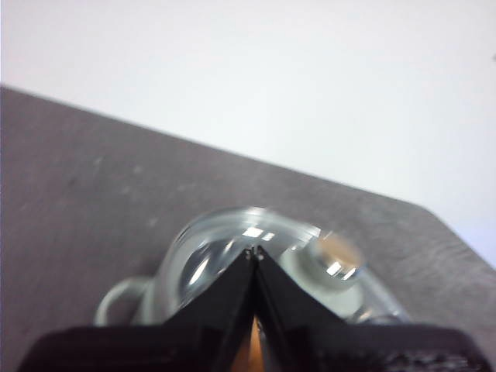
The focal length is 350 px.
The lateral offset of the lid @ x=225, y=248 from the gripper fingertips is 2.8 centimetres left.
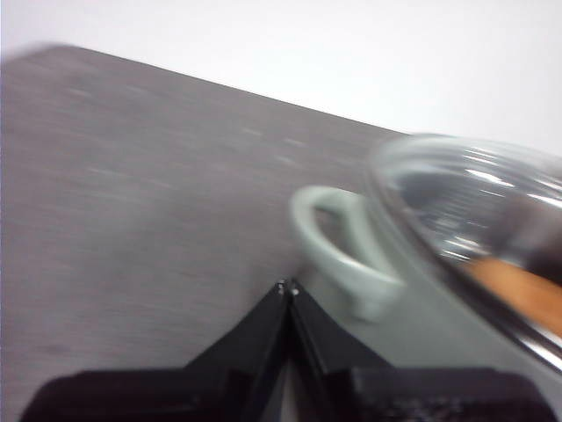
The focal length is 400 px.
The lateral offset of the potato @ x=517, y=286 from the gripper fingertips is 17.1 centimetres right.
